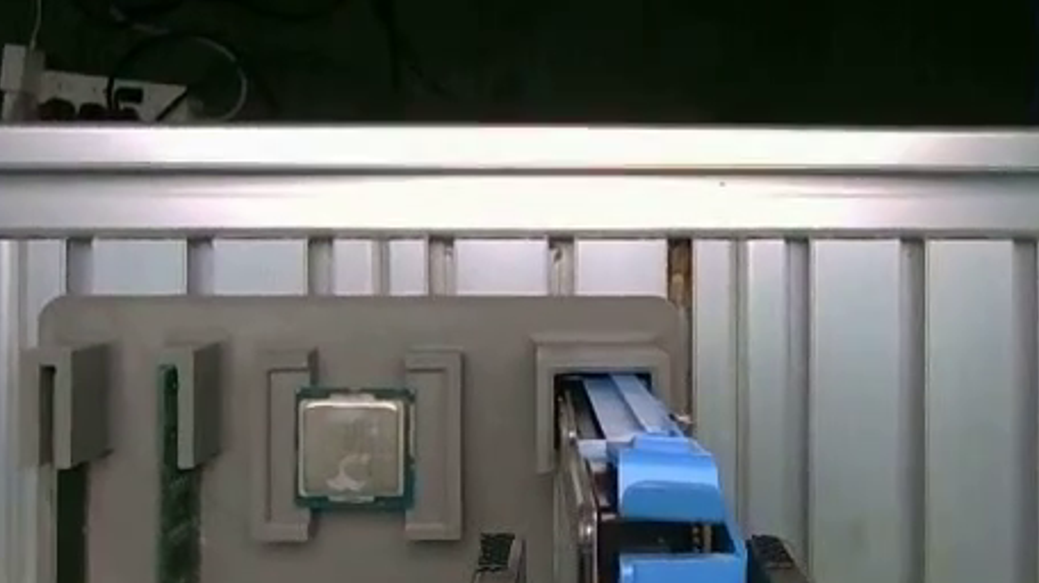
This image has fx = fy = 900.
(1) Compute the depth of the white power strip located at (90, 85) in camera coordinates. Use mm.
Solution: 1107
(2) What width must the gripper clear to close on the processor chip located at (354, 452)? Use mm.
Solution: 34
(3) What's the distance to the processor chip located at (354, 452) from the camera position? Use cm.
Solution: 27.7
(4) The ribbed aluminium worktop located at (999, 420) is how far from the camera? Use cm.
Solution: 30.5
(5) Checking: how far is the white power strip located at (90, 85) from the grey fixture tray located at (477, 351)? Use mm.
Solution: 1025
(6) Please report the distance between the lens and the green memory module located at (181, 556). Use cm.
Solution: 27.3
